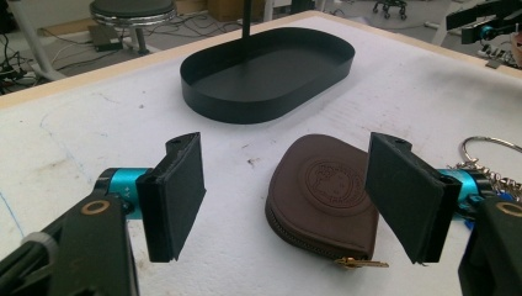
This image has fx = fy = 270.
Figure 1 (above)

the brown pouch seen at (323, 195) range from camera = 0.20 metres
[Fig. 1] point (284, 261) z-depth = 0.19 metres
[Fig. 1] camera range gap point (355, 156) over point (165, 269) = 0.06 metres
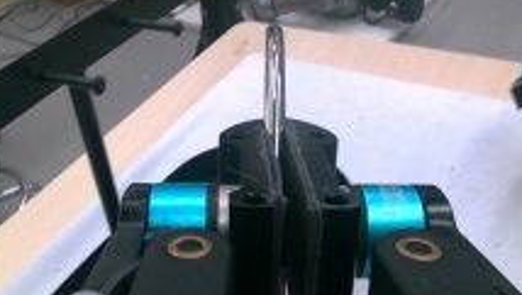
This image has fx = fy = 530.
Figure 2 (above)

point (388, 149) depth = 0.48 metres
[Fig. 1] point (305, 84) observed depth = 0.33 metres
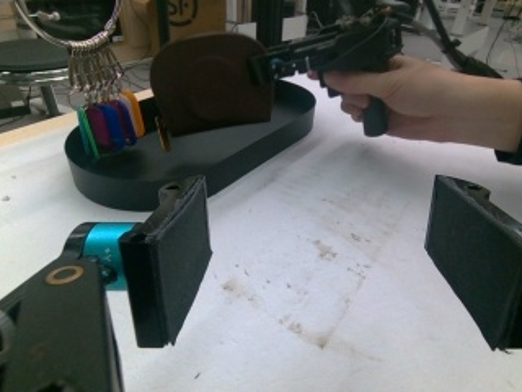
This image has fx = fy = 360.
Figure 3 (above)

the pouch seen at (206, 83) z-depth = 0.30 metres
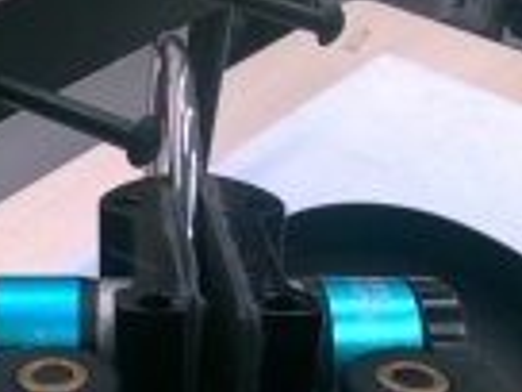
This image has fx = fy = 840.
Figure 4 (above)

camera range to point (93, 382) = 0.07 metres
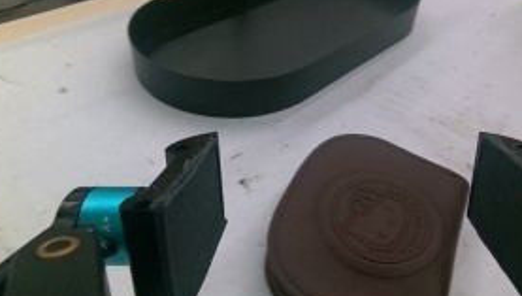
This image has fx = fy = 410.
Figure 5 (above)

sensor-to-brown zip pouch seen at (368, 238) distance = 0.18 metres
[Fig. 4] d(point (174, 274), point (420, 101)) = 0.47 metres
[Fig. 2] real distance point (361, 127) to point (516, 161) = 0.13 metres
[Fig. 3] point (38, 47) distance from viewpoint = 1.07 metres
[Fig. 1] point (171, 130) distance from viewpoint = 0.29 metres
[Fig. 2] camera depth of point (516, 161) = 0.46 metres
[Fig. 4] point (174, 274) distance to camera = 0.09 metres
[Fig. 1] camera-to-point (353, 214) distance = 0.19 metres
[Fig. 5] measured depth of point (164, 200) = 0.08 metres
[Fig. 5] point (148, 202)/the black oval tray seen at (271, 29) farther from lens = the black oval tray seen at (271, 29)
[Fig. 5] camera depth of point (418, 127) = 0.28 metres
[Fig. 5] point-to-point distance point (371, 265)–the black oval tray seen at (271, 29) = 0.27 metres
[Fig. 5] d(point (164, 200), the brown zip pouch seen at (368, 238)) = 0.12 metres
